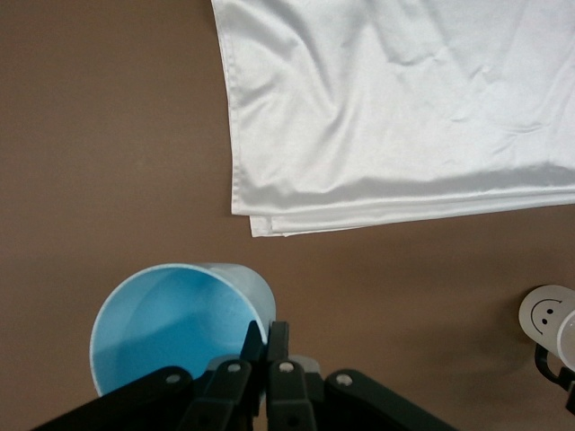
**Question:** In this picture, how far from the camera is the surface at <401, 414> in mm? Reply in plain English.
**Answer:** Estimated at 94 mm.

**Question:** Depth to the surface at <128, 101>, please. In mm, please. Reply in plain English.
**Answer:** Roughly 484 mm from the viewpoint.

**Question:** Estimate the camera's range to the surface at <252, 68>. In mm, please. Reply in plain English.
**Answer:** That's 472 mm.

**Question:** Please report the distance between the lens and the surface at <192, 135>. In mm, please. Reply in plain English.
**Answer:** The surface at <192, 135> sits about 487 mm away.

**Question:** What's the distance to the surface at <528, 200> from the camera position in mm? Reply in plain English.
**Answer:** It's about 475 mm away.

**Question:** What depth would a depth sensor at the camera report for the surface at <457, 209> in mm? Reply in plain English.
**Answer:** 481 mm from the camera.

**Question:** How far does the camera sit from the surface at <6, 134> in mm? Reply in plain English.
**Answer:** Close to 495 mm.

